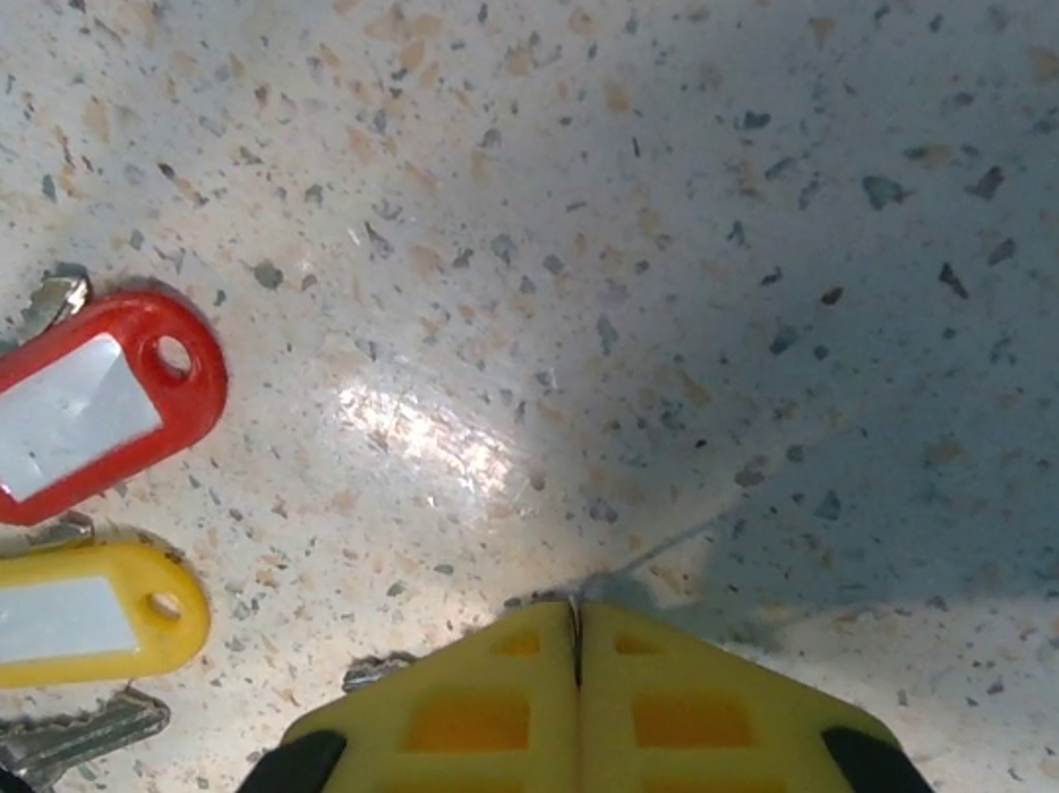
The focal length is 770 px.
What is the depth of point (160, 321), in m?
0.096
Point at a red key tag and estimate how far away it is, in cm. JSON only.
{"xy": [119, 386], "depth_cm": 10.2}
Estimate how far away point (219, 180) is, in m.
0.091
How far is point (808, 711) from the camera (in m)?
0.066
